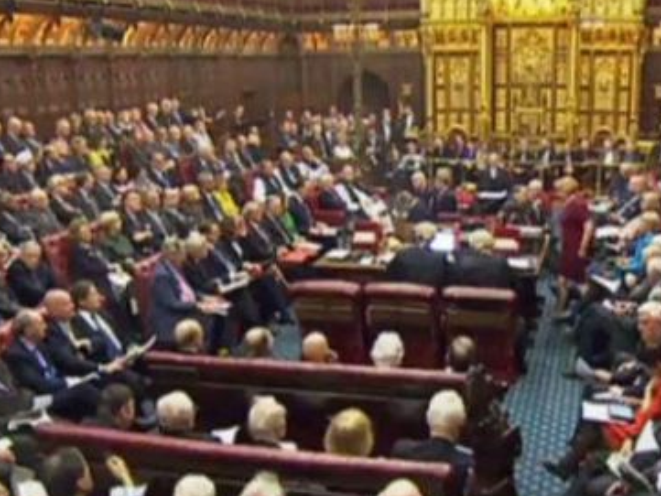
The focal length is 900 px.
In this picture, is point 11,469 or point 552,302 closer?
point 11,469

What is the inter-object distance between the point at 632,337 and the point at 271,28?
1826 centimetres

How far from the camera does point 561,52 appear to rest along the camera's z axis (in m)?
21.6

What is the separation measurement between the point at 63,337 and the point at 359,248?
3869mm

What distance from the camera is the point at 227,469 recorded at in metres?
4.40

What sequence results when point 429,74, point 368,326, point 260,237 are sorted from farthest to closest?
point 429,74
point 260,237
point 368,326

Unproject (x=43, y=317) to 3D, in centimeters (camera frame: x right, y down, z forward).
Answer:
(-202, 50, 675)

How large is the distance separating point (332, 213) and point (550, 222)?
3046 mm

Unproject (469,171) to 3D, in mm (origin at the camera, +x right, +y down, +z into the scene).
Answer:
(2468, -1366, 15930)

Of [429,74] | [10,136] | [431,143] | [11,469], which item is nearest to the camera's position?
[11,469]

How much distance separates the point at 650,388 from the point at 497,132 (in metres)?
17.6

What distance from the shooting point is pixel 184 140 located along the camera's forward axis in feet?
57.3

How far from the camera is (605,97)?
21.6m

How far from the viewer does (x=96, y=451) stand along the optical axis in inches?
186

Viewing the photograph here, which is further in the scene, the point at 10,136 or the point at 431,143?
the point at 431,143

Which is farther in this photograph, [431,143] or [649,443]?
[431,143]

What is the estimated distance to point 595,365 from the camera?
24.9 feet

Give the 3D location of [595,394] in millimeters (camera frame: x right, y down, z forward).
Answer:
(1931, 1067, 6377)

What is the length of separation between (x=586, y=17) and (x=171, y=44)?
963cm

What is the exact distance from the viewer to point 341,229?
11.5 m

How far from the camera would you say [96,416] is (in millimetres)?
5653

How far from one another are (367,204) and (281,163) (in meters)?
2.39

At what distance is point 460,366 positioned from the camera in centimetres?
607
